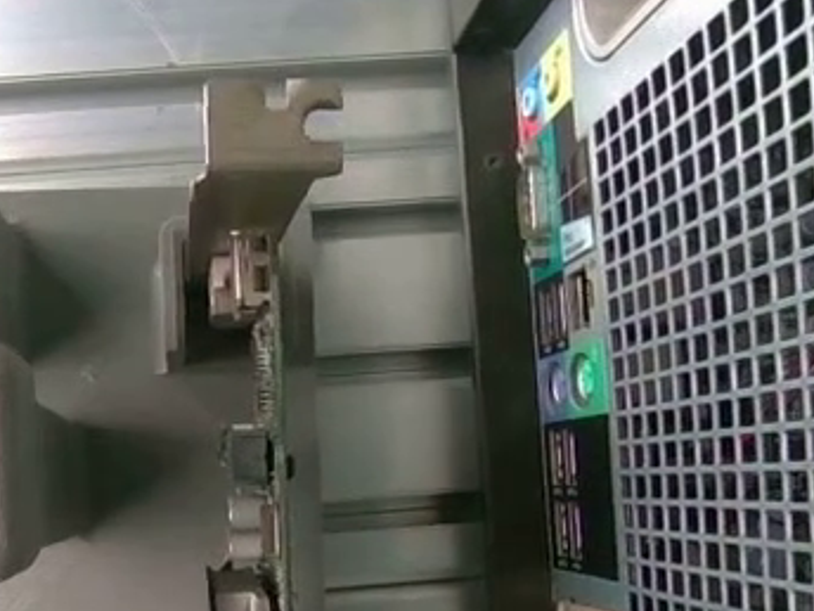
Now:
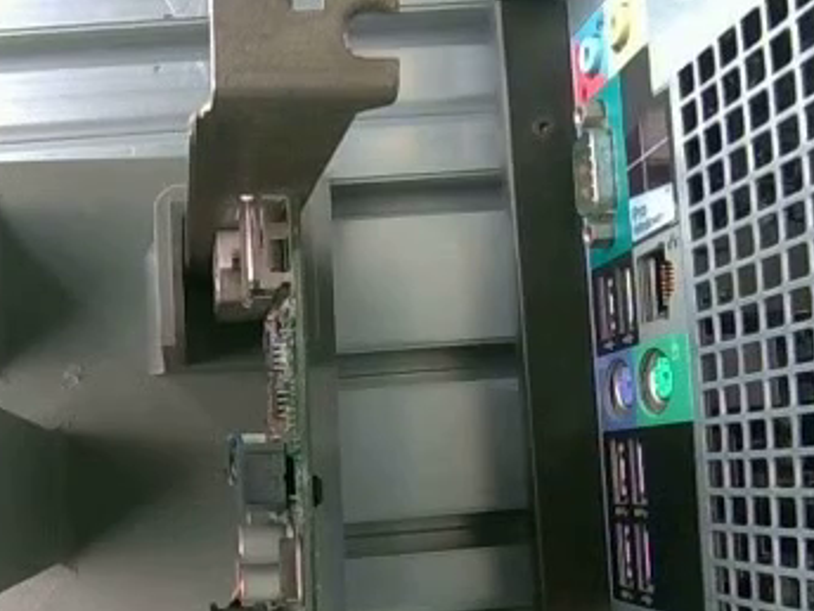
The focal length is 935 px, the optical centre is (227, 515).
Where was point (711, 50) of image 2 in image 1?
[615, 110]
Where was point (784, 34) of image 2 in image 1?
[665, 102]
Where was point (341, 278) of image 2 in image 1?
[321, 291]
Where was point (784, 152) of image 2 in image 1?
[667, 196]
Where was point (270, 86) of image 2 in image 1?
[249, 162]
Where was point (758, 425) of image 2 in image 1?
[654, 415]
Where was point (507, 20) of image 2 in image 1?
[461, 71]
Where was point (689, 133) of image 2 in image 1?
[602, 176]
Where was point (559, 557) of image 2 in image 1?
[506, 531]
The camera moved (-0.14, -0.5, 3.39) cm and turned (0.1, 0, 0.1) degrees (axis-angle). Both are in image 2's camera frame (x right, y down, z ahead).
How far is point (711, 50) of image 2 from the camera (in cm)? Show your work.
In image 1: (615, 110)
Lens distortion: small
With the camera's turn undone = (615, 110) rotated by (-0.1, 0, -0.1) degrees = (614, 111)
Shift in x = 614 − 711 = -97 px
Pixels from centre = 614 − 227 = 387 px
Depth = (focal length × move right − pixels from centre × move ahead) ÷ shift = (935 × (-0.14) − 387 × 3.39) ÷ (-97) = (-130.9 − 1311.93) ÷ (-97) = -1442.83 ÷ (-97) = 14.9 cm
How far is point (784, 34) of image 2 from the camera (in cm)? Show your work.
In image 1: (665, 102)
Lens distortion: too large to triangulate
Estimated depth ≈ 13.4 cm
